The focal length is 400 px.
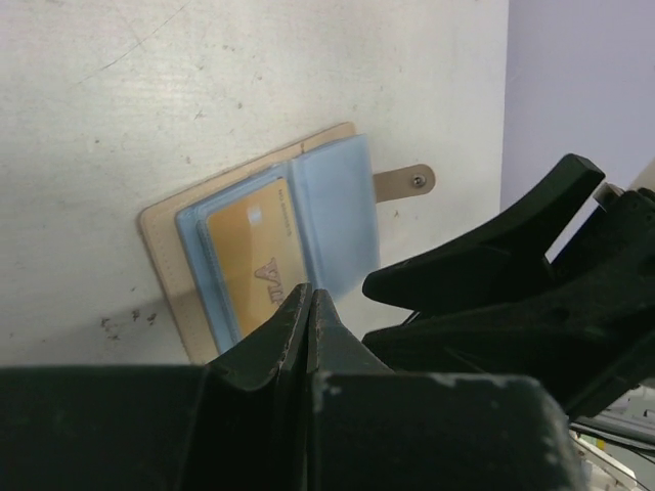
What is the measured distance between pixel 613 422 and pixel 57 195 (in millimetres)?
865

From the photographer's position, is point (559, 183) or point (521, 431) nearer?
point (521, 431)

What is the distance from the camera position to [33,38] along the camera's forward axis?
0.117 m

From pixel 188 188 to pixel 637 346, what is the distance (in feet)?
0.576

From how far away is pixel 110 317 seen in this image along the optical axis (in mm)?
145

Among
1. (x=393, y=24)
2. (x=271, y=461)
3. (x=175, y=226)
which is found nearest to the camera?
(x=271, y=461)

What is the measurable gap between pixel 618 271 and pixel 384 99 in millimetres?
212

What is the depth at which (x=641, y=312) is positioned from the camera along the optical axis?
0.433ft

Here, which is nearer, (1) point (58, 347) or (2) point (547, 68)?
(1) point (58, 347)

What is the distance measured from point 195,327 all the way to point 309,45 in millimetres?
163

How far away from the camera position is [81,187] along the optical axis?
13.2cm

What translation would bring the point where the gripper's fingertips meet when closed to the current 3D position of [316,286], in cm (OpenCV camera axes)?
(0.0, 0.4, 8.7)

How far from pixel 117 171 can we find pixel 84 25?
0.047m

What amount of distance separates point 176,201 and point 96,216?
32 millimetres

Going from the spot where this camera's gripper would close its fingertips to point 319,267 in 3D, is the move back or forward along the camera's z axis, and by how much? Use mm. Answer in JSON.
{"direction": "forward", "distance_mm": 86}

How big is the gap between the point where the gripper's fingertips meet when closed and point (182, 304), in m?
0.059

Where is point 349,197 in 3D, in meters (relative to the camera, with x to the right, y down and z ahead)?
(0.015, -0.031, 0.244)

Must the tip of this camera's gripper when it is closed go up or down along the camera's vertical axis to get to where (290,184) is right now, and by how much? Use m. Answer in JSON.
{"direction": "up", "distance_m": 0.051}

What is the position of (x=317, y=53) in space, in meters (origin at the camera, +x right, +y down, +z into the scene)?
(-0.004, -0.113, 0.230)

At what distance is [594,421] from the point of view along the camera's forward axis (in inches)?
27.54

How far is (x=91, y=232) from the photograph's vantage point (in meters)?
0.137

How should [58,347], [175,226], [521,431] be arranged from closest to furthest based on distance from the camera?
[521,431]
[58,347]
[175,226]

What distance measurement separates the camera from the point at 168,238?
161 millimetres

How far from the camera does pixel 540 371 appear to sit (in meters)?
0.162

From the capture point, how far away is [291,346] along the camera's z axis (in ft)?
0.299

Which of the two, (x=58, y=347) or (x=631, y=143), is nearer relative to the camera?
(x=58, y=347)

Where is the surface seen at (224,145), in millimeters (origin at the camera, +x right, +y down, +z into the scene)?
(-45, -47, 181)
